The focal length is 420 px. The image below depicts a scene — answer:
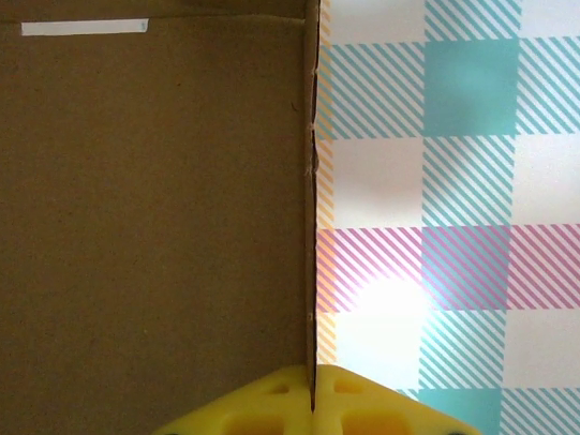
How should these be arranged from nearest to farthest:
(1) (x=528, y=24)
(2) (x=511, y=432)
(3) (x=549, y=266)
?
1. (1) (x=528, y=24)
2. (3) (x=549, y=266)
3. (2) (x=511, y=432)

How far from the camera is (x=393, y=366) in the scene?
43.6cm

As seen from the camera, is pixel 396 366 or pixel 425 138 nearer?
pixel 425 138

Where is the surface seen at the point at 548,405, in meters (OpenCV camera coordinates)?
(0.276, 0.201, 0.430)

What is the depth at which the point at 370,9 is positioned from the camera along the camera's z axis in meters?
0.39

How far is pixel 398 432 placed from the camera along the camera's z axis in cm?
6.9

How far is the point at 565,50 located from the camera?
15.08 inches

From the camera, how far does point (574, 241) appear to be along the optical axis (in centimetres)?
40.5

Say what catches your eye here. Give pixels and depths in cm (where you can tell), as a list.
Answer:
- small white strip (85,26)
- plaid wall (484,186): 40.5 cm

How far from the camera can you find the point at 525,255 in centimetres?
41.0

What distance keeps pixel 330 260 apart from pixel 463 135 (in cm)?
17.7

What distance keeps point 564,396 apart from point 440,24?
15.85 inches

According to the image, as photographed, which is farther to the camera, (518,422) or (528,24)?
(518,422)

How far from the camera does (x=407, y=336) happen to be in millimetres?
430

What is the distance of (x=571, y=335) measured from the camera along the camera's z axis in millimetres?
418

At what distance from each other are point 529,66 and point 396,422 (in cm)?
41.8

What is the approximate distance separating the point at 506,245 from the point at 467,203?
59mm

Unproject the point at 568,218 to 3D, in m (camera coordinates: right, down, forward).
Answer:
(0.275, 0.000, 0.403)
